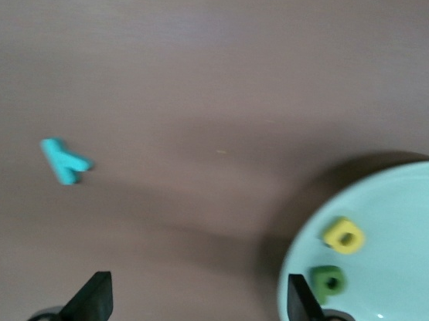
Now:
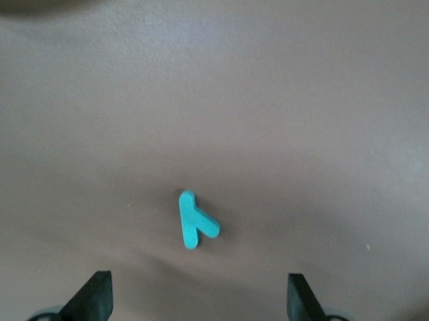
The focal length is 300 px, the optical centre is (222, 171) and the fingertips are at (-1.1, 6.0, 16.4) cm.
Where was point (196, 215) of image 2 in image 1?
[61, 156]
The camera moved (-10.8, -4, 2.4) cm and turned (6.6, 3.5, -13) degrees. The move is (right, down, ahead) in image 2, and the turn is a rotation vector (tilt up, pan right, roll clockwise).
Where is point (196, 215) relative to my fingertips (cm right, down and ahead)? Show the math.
Match in image 1: (61, 156)
Lens distortion: small
Corrected for the turn = (61, 156) rotated by (-6.6, -3.5, 13) degrees = (42, 151)
Shift in x = 42 - 196 = -154 px
Pixels from centre = 42 - 222 = -180 px
Depth = (focal length × move right - pixels from centre × move ahead) / shift = (300 × (-10.8) - (-180) × 2.4) / (-154) = (-3240 - (-432)) / (-154) = -2808 / (-154) = 18.2 cm
Right of the camera = (x - centre x) × depth / focal length = (196 - 222) × 18.2 / 300 = -1.6 cm
Down from the camera = (y - centre y) × depth / focal length = (215 - 171) × 18.2 / 300 = 2.7 cm
From the fingertips = (right, down, depth) - fingertips = (-1.6, 2.7, 18.2) - (-1.1, 6.0, 16.4) = (-0.5, -3.3, 1.8) cm
Between the fingers? no
